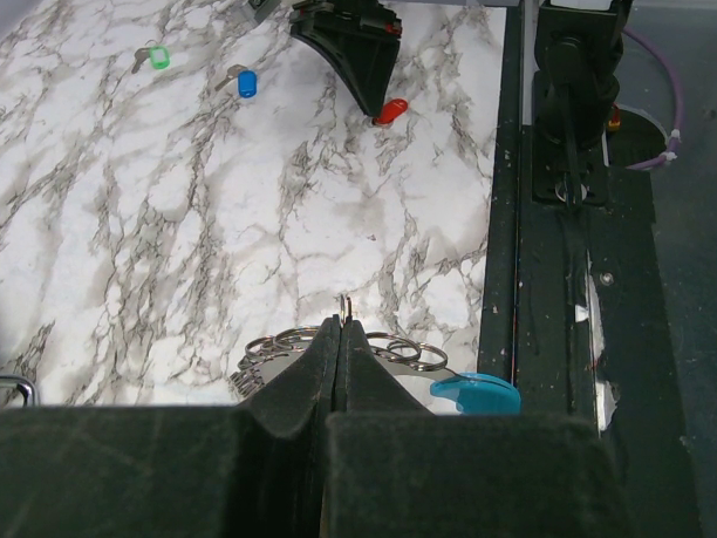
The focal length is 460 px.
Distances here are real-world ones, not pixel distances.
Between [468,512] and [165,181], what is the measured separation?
529 mm

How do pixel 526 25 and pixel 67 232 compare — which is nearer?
pixel 67 232

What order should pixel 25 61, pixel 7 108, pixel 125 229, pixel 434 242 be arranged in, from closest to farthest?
pixel 434 242, pixel 125 229, pixel 7 108, pixel 25 61

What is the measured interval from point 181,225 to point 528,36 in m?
0.498

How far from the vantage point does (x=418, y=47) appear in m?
0.597

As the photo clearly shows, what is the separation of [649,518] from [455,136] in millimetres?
387

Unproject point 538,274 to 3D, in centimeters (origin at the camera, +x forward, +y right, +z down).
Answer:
(41.3, 16.3, 0.5)

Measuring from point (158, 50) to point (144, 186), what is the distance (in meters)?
0.250

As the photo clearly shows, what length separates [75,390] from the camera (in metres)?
0.380

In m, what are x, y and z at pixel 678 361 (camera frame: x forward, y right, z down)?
(0.359, 0.256, 0.074)

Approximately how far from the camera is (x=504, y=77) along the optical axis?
55.8 centimetres

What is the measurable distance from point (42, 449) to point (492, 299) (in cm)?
39.9

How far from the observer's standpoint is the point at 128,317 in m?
0.414

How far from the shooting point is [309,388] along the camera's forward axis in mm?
90

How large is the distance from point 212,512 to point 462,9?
0.731m

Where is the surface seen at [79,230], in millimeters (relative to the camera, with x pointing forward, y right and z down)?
(470, -287, -40)

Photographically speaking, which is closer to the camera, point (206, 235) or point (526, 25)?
point (206, 235)

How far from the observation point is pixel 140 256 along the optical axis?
0.449 metres

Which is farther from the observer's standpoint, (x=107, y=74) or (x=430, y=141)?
(x=107, y=74)

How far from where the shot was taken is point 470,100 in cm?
53.8

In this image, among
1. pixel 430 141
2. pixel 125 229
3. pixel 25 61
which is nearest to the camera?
pixel 125 229

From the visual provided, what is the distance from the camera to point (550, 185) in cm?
45.6

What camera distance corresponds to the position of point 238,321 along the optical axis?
0.405m
